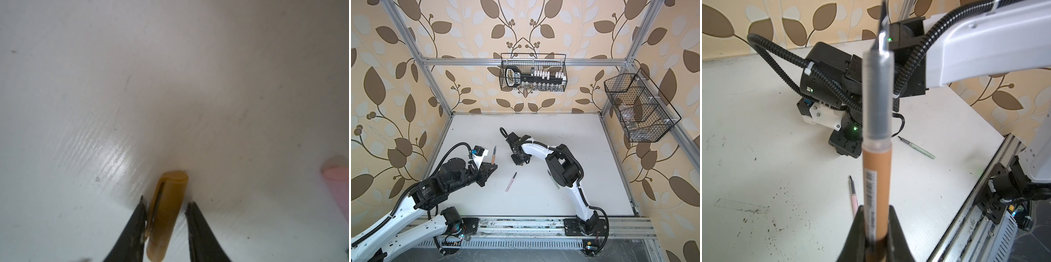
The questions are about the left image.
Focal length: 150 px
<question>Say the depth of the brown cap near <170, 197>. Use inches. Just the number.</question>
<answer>3.3</answer>
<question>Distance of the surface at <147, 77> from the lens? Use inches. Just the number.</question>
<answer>2.9</answer>
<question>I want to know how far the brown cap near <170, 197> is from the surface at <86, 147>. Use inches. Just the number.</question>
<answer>2.2</answer>
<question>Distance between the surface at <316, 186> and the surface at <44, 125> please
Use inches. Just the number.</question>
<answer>6.6</answer>
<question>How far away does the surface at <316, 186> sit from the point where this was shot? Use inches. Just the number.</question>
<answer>3.9</answer>
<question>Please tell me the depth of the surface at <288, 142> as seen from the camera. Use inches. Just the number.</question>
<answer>3.6</answer>
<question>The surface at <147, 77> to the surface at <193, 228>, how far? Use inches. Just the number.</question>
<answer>3.0</answer>
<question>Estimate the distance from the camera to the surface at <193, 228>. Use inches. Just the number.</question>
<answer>3.0</answer>
